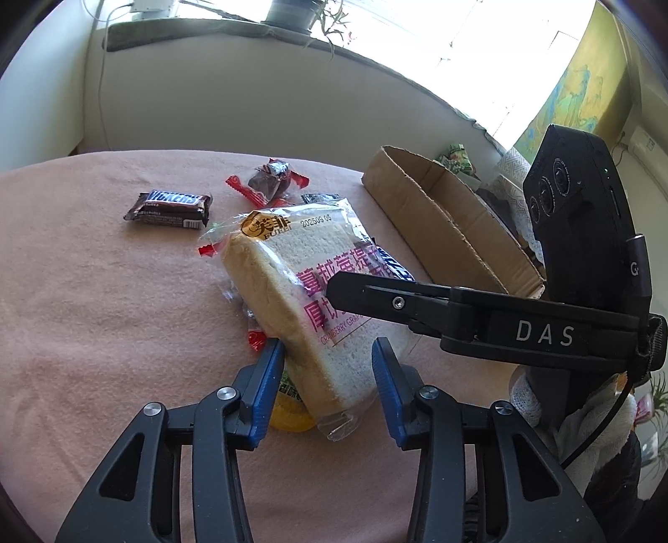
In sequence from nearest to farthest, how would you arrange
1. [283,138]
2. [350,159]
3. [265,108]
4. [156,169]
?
[156,169] → [265,108] → [283,138] → [350,159]

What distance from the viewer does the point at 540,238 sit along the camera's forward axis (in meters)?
0.122

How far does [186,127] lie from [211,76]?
0.152 m

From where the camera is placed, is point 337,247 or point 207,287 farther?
point 207,287

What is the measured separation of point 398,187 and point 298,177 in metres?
0.114

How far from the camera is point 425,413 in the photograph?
0.070 meters

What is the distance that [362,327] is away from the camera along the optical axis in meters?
0.130

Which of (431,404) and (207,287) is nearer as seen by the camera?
(431,404)

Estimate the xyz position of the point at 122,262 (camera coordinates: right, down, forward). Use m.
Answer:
(-0.157, -0.008, 0.143)

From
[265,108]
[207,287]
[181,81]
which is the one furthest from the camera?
[265,108]

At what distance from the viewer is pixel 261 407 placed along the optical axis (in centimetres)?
7.4

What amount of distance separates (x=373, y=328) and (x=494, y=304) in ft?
0.257

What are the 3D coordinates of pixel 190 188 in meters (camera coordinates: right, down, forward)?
(-0.142, -0.084, 0.218)

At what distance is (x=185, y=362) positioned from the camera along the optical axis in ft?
0.414

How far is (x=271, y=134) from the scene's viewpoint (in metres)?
0.629

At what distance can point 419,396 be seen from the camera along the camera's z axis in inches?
2.89

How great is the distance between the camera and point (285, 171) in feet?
0.786

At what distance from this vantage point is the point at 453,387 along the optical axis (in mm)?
185

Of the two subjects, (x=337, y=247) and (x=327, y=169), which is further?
(x=327, y=169)

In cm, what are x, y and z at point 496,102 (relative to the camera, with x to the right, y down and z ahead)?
(132.1, -138.2, 144.2)

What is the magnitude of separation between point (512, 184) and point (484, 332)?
138.8cm

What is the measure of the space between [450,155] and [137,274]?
39.55 inches

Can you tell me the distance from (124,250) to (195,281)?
2.72 inches
